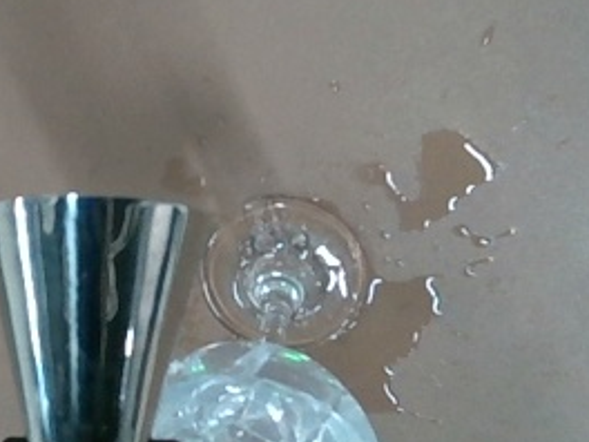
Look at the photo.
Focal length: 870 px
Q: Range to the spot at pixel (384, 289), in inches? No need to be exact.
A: 15 inches
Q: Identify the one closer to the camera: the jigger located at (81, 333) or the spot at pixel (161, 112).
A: The jigger located at (81, 333)
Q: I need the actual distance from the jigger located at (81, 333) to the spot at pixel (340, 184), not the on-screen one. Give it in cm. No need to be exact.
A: 22 centimetres
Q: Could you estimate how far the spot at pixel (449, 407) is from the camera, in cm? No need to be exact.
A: 39 centimetres
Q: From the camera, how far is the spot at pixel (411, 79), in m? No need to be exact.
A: 0.34 metres
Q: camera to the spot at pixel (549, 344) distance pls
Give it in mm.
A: 375 millimetres
